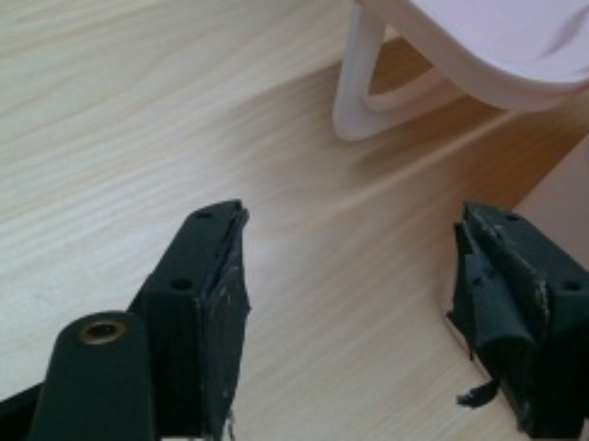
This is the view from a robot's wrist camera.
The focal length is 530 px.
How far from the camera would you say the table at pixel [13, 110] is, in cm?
25.6 cm
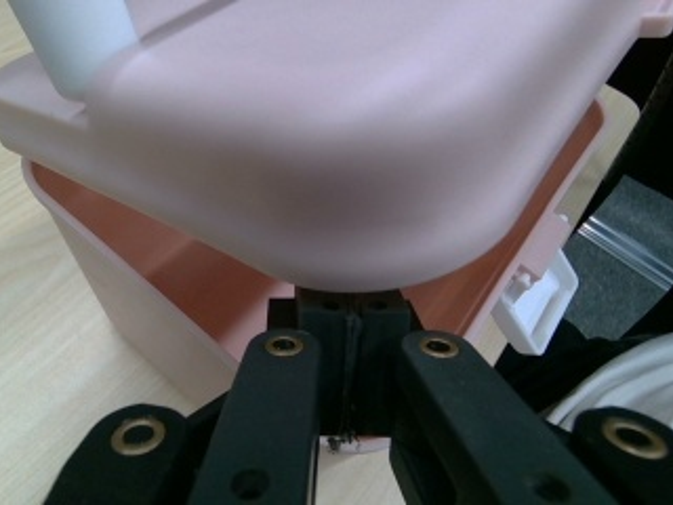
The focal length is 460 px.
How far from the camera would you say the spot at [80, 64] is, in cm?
8.2 cm
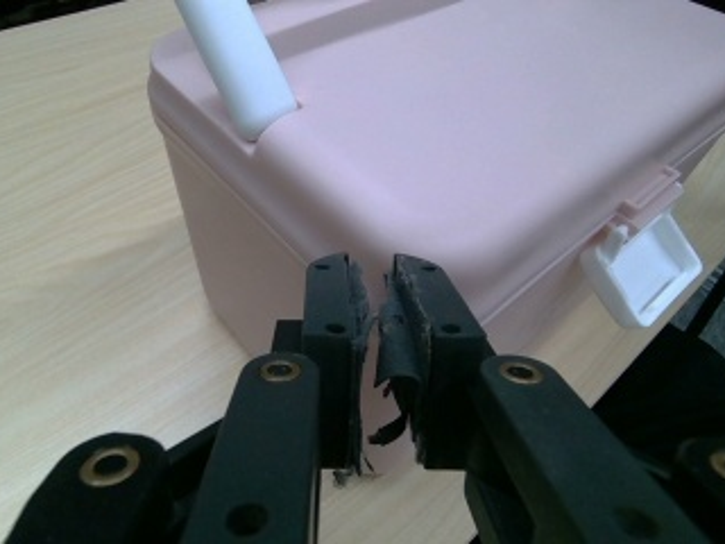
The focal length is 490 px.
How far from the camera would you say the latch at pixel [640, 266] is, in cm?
18.7 cm
